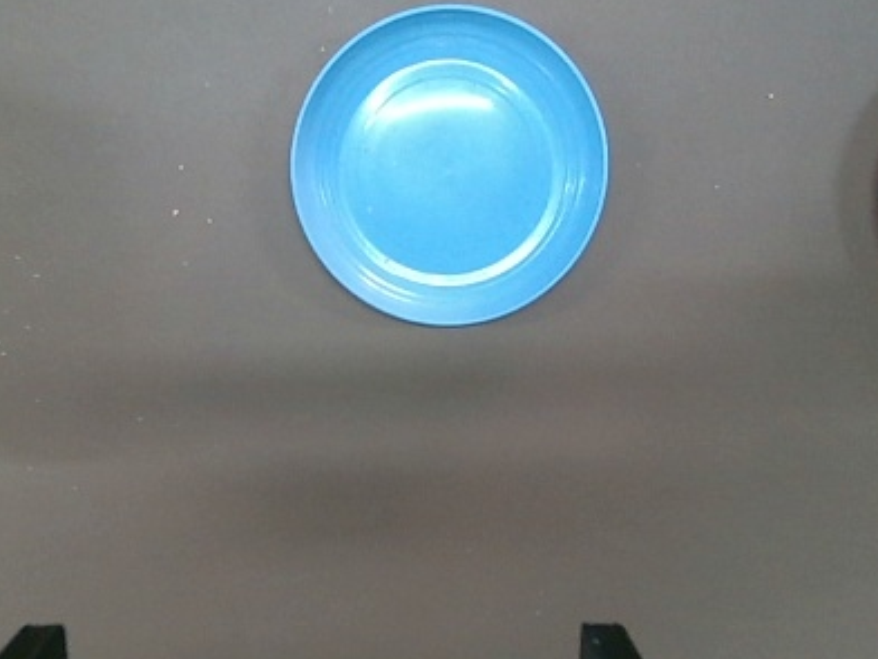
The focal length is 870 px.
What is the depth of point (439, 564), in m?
0.613
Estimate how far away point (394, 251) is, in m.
0.569
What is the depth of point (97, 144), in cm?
56.5
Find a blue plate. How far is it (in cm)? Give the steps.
Location: (452, 146)
Edges: (336, 278), (562, 52)
Size in pixels = sqrt((562 - 336)**2 + (278 - 52)**2) = 320 px
True size ~ 20.0 cm
Distance from the camera = focal length * true size / size in pixels = 870 * 20.0 / 320 = 54.4 cm
